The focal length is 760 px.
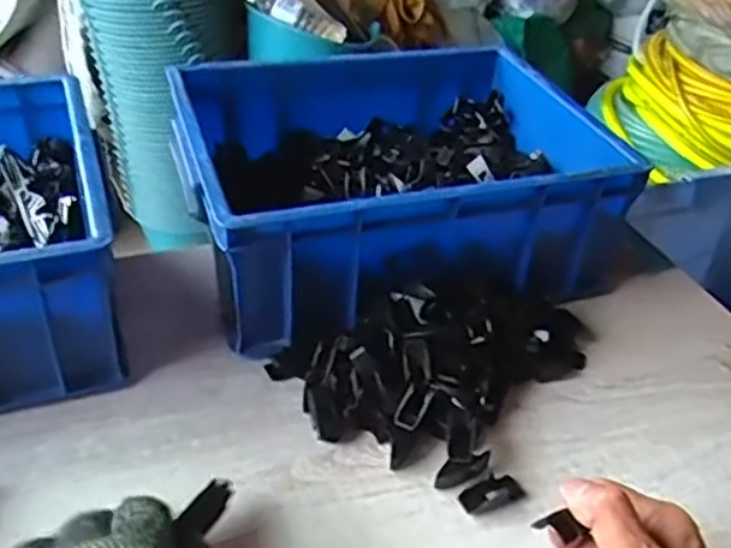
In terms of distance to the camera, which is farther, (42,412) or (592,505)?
(42,412)

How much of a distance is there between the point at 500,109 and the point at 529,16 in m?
1.810

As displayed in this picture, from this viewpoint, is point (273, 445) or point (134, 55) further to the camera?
point (134, 55)

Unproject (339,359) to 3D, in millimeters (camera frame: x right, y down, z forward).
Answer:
(-18, 61, 543)

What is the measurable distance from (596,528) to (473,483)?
0.417ft

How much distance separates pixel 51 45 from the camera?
1.668m

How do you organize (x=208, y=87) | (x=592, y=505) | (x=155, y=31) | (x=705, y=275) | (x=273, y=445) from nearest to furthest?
(x=592, y=505)
(x=273, y=445)
(x=208, y=87)
(x=705, y=275)
(x=155, y=31)

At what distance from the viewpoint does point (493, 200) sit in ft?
1.807

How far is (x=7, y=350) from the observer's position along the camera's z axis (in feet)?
1.601

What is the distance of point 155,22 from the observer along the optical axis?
1.476 m

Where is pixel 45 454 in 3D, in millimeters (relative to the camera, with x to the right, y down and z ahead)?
(-205, 116, 492)

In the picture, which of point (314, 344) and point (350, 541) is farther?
point (314, 344)

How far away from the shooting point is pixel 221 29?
60.65 inches

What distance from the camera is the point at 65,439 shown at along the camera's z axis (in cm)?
50.2

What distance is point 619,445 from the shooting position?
52.3cm

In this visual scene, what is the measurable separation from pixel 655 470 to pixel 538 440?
0.080 metres

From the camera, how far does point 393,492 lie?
0.482 m

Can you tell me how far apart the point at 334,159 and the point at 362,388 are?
0.842ft

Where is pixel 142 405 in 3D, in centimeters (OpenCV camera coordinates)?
(-15.3, 9.0, 52.5)

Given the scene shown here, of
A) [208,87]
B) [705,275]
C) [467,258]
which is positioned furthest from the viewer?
[705,275]

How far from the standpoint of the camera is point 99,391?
532mm

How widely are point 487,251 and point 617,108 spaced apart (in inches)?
65.76

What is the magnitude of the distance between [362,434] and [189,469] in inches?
4.55
